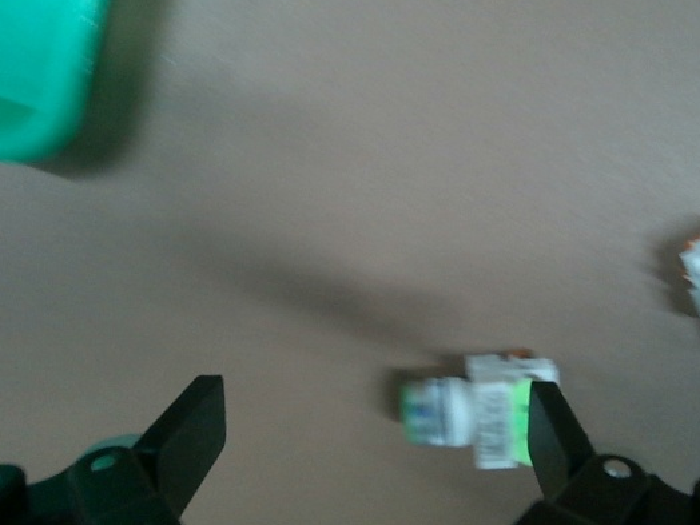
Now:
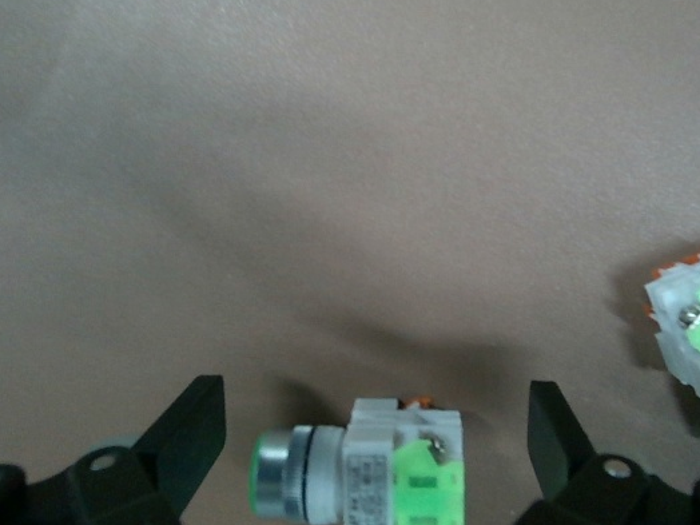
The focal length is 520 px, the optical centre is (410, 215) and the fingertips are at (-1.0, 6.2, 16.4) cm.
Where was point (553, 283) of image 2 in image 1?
[610, 258]
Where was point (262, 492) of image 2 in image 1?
[413, 426]
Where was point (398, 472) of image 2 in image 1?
[513, 403]
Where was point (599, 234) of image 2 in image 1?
[641, 218]
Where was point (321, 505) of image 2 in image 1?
[457, 432]
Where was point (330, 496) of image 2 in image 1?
[463, 424]
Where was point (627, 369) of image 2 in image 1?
[669, 318]
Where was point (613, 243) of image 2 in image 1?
[653, 225]
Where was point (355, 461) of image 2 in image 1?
[481, 397]
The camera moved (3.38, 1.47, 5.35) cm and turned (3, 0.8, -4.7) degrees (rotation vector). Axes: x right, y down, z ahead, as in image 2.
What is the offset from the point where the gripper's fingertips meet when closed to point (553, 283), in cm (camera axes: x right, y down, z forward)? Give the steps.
In image 1: (610, 258)
Lens distortion: small
With the camera's turn undone = (610, 258) rotated by (-3, -0.8, 4.7) degrees = (598, 301)
Disparity in x = 598 − 553 = 45 px
Pixels from centre = 598 − 410 = 188 px
Depth = (focal length × move right − pixels from centre × move ahead) / disparity = (520 × 3.38 − 188 × 5.35) / 45 = (1757.6 − 1005.8) / 45 = 751.8 / 45 = 16.7 cm
Right of the camera = (x − centre x) × depth / focal length = (553 − 410) × 16.7 / 520 = 4.6 cm
Down from the camera = (y − centre y) × depth / focal length = (283 − 215) × 16.7 / 520 = 2.2 cm
From the fingertips = (right, down, depth) − fingertips = (4.6, 2.2, 16.7) − (-1.0, 6.2, 16.4) = (5.6, -4.0, 0.3) cm
Would closing now pinch that exact spot? no
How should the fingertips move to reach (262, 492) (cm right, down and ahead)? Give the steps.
In image 1: (413, 426)
Lens distortion: small
With the camera's turn undone = (413, 426) rotated by (-3, -0.8, 4.7) degrees = (387, 458)
Disparity in x = 387 − 262 = 125 px
Pixels from centre = 387 − 410 = -23 px
Depth = (focal length × move right − pixels from centre × move ahead) / disparity = (520 × 3.38 − (-23) × 5.35) / 125 = (1757.6 − (-123.05)) / 125 = 1880.65 / 125 = 15.0 cm
Right of the camera = (x − centre x) × depth / focal length = (262 − 410) × 15.0 / 520 = -4.3 cm
Down from the camera = (y − centre y) × depth / focal length = (492 − 215) × 15.0 / 520 = 8.0 cm
From the fingertips = (right, down, depth) − fingertips = (-4.3, 8.0, 15.0) − (-1.0, 6.2, 16.4) = (-3.3, 1.8, -1.4) cm
Would closing now pinch that exact spot? maybe
